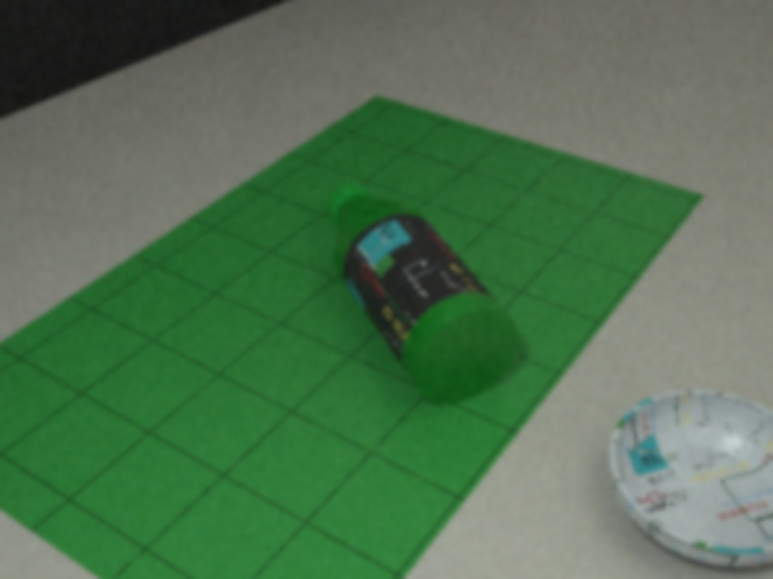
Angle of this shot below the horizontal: 38°
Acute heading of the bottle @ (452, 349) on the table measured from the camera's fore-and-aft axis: 23°
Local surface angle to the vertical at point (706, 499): 90°
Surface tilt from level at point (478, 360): 90°
